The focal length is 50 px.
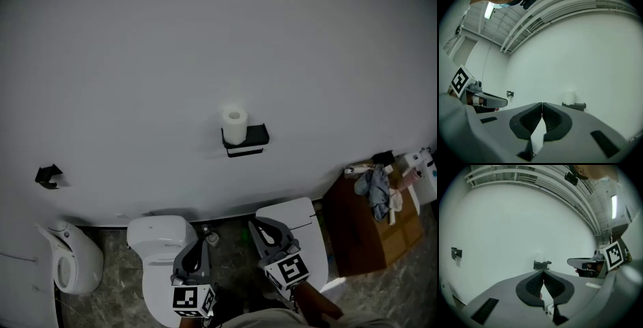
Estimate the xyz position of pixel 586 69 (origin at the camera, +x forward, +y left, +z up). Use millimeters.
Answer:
(356, -408, 100)

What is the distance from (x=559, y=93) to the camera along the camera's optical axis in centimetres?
47.3

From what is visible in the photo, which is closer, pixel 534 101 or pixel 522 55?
pixel 534 101

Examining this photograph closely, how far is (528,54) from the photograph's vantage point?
0.962m

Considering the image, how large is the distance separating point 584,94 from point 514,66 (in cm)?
147.2

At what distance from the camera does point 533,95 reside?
2.177 feet

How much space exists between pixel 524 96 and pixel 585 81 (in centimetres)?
79.1

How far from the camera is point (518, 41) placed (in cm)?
150.4

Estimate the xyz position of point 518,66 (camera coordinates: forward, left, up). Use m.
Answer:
(1.106, 0.526, 0.339)

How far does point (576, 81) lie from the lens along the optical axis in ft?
1.303

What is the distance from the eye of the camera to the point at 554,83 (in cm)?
52.7

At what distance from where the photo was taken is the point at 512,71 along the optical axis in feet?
4.175

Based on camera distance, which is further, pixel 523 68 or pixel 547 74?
pixel 523 68

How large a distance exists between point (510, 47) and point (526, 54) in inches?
53.60

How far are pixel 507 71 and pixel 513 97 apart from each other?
1.120 metres

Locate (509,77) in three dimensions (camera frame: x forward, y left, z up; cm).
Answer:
(131.3, 88.4, 10.0)

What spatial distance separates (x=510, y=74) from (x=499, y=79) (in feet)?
2.431

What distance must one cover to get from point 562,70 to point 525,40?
5.213 ft

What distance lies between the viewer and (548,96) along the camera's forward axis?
53.5cm

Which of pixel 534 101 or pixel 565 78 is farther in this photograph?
pixel 534 101

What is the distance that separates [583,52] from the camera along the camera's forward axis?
380mm
